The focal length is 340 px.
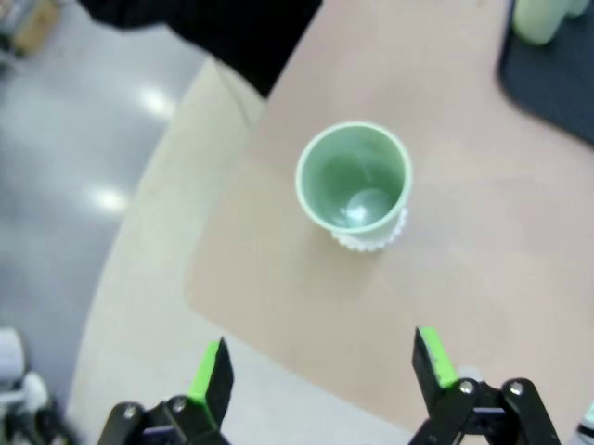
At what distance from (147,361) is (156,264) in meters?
0.493

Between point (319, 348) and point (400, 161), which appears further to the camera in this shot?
point (319, 348)

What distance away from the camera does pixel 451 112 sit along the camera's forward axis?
38.5 cm

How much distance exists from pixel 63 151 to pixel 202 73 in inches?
44.65

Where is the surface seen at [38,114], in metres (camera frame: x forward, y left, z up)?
(2.040, 2.064, 0.910)

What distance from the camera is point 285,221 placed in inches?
17.01

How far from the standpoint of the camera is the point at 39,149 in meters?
1.966

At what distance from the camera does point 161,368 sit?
1.457 meters

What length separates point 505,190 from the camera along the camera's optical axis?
35.3 cm

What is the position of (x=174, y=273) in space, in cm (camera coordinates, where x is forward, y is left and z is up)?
(151.5, 56.9, -21.6)

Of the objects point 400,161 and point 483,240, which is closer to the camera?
point 400,161

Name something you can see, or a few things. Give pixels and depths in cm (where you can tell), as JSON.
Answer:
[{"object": "table", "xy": [277, 288], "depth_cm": 42.2}, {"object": "coaster", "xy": [373, 244]}]

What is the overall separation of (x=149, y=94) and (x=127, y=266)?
0.987 m

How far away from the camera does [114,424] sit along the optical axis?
0.236 feet

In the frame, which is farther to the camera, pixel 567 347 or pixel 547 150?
pixel 547 150

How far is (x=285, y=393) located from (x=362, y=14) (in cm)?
123.8

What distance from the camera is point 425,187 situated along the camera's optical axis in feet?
1.259

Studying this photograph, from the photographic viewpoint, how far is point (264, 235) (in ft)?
1.436
